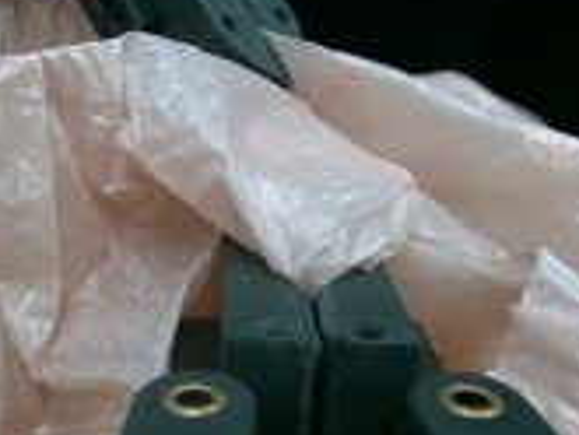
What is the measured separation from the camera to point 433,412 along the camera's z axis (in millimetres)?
70

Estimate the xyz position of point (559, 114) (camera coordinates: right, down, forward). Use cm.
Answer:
(58.6, -22.6, 172.6)

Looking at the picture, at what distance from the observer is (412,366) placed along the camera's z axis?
2.99 inches

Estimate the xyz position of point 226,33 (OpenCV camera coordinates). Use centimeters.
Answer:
(-0.8, -2.3, 9.6)

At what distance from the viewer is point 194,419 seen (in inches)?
2.64

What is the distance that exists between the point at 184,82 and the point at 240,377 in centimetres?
3.4

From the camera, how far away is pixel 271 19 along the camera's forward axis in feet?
0.384

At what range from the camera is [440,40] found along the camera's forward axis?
1.667 m

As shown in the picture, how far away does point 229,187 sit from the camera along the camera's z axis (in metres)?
0.085

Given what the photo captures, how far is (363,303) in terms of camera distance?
0.083 meters

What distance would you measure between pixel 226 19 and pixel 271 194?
0.105 feet

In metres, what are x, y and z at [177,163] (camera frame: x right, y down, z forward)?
(-0.013, -0.006, 0.086)

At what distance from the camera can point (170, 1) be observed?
11.0 centimetres

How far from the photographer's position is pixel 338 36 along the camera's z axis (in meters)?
1.568
